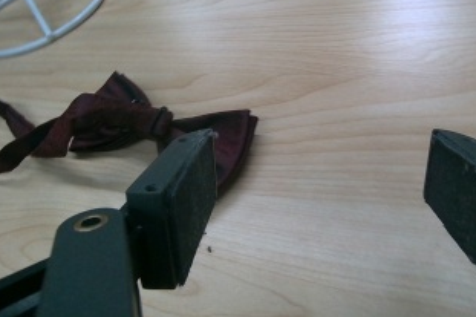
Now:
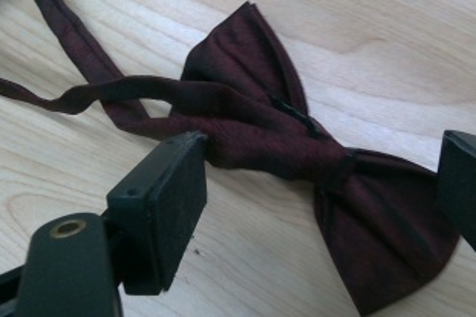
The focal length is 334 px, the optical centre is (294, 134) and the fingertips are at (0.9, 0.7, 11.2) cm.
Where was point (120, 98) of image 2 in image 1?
[37, 143]
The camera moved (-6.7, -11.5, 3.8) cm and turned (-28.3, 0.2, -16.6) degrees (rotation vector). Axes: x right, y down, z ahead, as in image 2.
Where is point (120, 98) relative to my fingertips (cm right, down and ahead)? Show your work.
Same point in image 1: (37, 143)
Lens distortion: small
Corrected for the turn = (37, 143) rotated by (28.3, -0.2, 16.6) degrees = (23, -127)
Disparity in y = -127 - 98 = -225 px
Pixels from centre = -127 - 134 = -261 px
Depth = (focal length * move down - pixels from centre * move ahead) / disparity = (334 * (-11.5) - (-261) * 3.8) / (-225) = (-3841 - (-991.8)) / (-225) = -2849.2 / (-225) = 12.7 cm
Right of the camera = (x - centre x) * depth / focal length = (120 - 294) * 12.7 / 334 = -6.6 cm
Down from the camera = (y - centre y) * depth / focal length = (98 - 134) * 12.7 / 334 = -1.4 cm
Offset = (right, down, depth) - fingertips = (-6.6, -1.4, 12.7) - (0.9, 0.7, 11.2) = (-7.5, -2.1, 1.5) cm
Between the fingers? no
